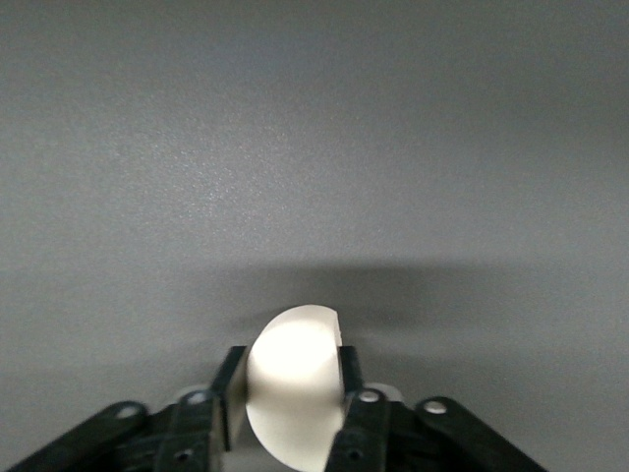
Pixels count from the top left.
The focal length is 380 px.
Answer this for the image: the spot at pixel column 49, row 300 closer to the camera than the bun near column 295, row 379?
Answer:
no
What's the z-distance of the spot at pixel column 275, row 290 from the camera, in centimetres?
Answer:
18
Report the depth value at the spot at pixel column 242, row 115. Give it in centimetres.
Answer:
18
From the bun near column 295, row 379, how far is the spot at pixel column 242, row 115, in centimetres?
Answer:
12
Report the point-to-point distance between the spot at pixel column 518, row 327 and the spot at pixel column 376, row 248. Give it in centimetres.
Answer:
8
